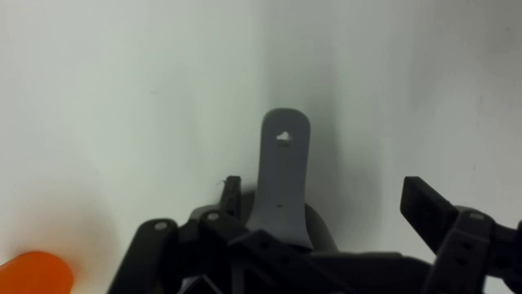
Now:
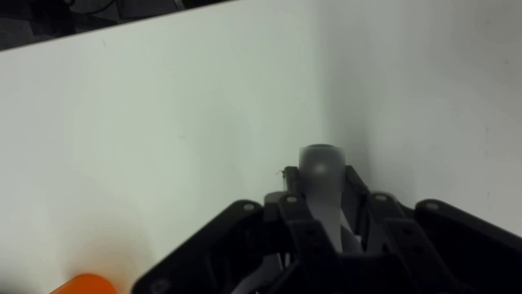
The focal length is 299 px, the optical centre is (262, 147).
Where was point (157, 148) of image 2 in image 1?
[124, 109]
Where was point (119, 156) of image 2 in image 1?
[76, 117]
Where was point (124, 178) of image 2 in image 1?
[83, 143]
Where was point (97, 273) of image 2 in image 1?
[47, 251]
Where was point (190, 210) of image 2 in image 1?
[159, 183]
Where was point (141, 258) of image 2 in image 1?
[101, 234]
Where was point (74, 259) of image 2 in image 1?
[19, 234]
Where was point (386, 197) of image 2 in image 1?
on the gripper
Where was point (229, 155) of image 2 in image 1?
[208, 123]
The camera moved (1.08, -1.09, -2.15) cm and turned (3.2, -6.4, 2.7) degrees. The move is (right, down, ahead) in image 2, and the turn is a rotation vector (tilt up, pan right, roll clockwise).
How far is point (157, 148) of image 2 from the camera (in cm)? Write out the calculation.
Same point in image 1: (124, 109)
Lens distortion: small
With the camera's turn undone = (124, 109) rotated by (-3.2, 6.4, -2.7) degrees = (162, 133)
Shift in y = 133 − 148 = -15 px
Pixels from centre = 133 − 147 = -14 px
Depth = (focal length × move down − pixels from centre × move ahead) / shift = (299 × (-1.09) − (-14) × (-2.15)) / (-15) = (-325.91 − 30.1) / (-15) = -356.01 / (-15) = 23.7 cm
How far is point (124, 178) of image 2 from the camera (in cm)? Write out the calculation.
Same point in image 1: (83, 143)
Lens distortion: small
With the camera's turn undone = (83, 143) rotated by (-3.2, 6.4, -2.7) degrees = (126, 167)
Shift in y = 167 − 178 = -11 px
Pixels from centre = 167 − 147 = 20 px
Depth = (focal length × move down − pixels from centre × move ahead) / shift = (299 × (-1.09) − 20 × (-2.15)) / (-11) = (-325.91 − (-43)) / (-11) = -282.91 / (-11) = 25.7 cm
